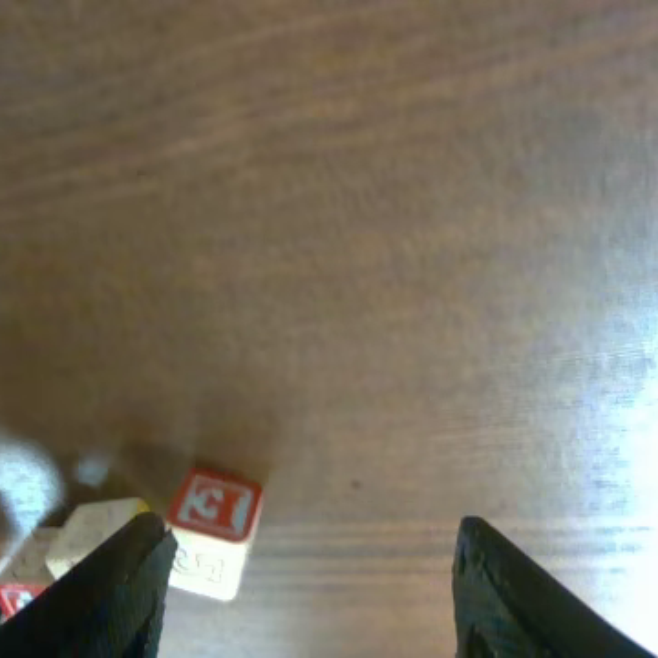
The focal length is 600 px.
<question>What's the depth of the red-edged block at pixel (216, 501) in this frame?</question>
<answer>Roughly 217 mm from the viewpoint.</answer>
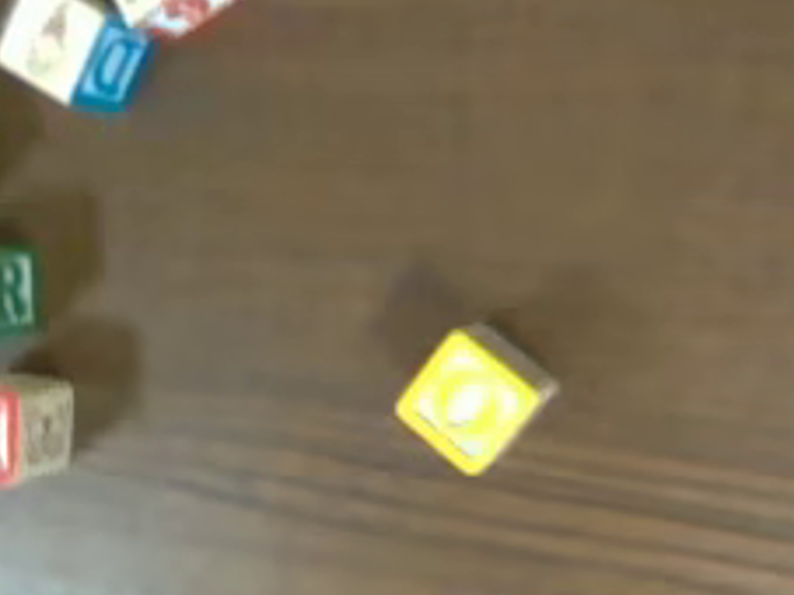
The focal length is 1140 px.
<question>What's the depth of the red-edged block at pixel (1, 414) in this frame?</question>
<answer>Roughly 359 mm from the viewpoint.</answer>
